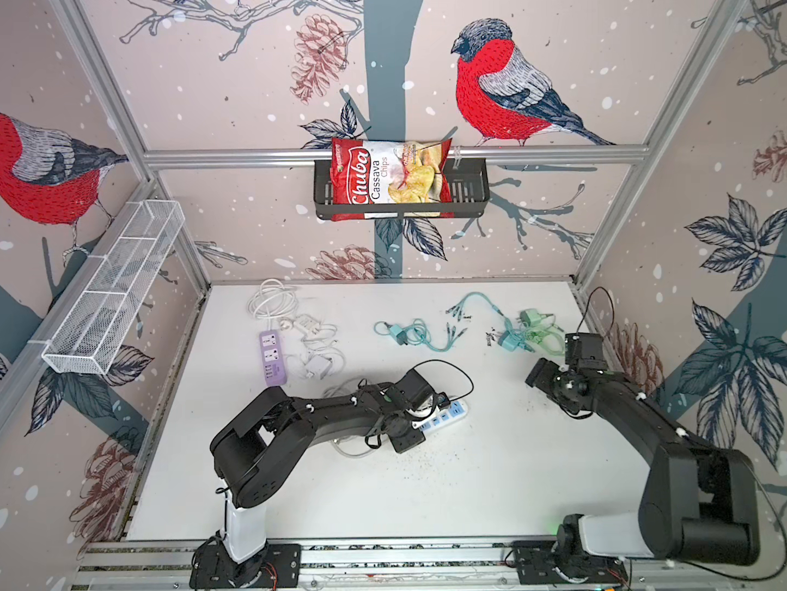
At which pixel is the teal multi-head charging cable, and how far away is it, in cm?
(457, 311), 116.3 cm
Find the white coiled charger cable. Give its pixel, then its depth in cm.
(278, 301), 118.7 cm
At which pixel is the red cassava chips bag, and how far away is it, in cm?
(363, 171), 90.7 cm
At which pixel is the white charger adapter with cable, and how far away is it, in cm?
(323, 358), 103.4 cm
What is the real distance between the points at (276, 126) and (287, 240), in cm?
33.0
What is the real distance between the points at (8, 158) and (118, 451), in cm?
59.8
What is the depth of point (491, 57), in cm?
84.5
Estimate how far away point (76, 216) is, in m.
0.779
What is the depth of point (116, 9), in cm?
75.7
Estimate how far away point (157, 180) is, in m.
0.998
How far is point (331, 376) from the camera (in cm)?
100.4
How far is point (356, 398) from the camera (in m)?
0.631
